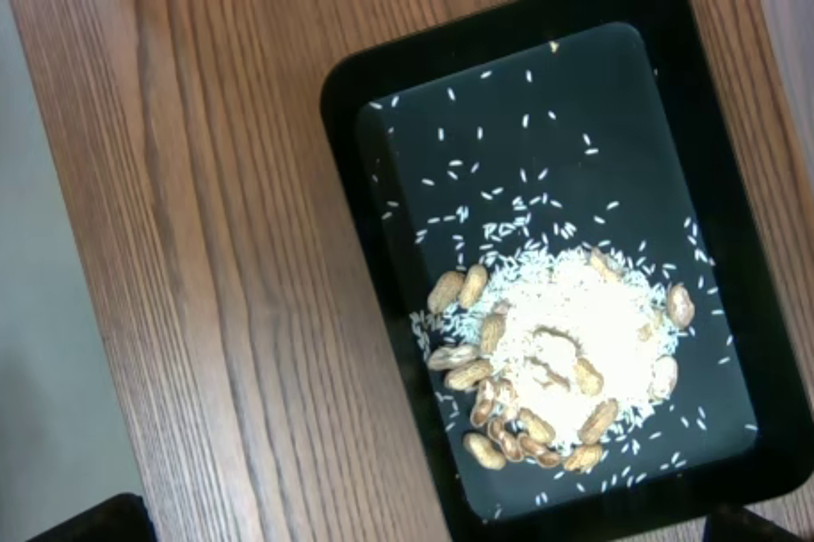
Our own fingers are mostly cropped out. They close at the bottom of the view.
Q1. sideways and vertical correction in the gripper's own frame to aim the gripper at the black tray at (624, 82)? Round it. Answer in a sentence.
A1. To center the black tray at (624, 82) on the tool axis, the gripper moves 11 cm right and 5 cm up.

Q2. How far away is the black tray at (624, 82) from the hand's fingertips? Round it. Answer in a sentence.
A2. The black tray at (624, 82) is located 30 cm from the end effector's fingertips.

